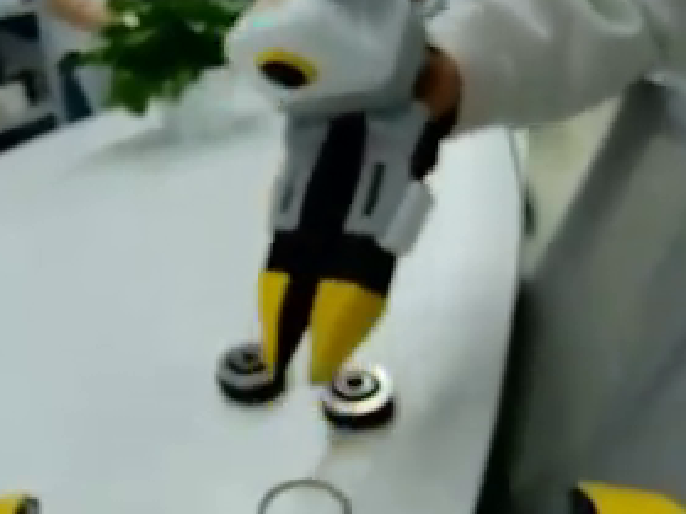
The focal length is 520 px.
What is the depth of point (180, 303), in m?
0.424
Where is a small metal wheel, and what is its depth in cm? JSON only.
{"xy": [249, 379], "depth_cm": 30.3}
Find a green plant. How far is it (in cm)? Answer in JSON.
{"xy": [161, 40], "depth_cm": 84.0}
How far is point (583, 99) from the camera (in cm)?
27.1
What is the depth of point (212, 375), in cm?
33.8
